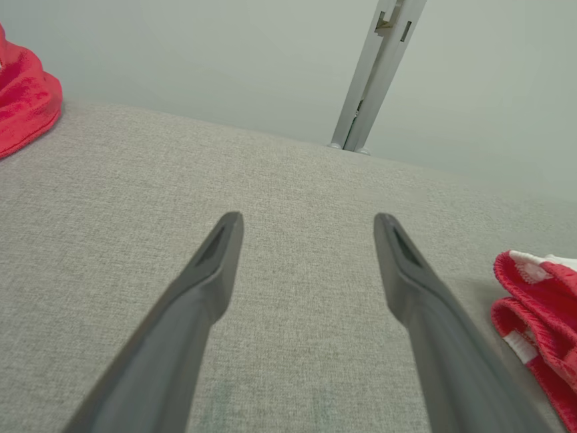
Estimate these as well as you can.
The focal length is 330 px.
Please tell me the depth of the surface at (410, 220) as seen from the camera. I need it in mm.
298 mm
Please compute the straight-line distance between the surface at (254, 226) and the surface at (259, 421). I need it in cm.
12.7 cm
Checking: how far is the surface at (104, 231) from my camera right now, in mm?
212 mm
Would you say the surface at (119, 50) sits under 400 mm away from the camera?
no
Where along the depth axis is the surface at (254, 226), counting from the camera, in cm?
24.5 cm
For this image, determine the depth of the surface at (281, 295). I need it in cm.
20.5 cm
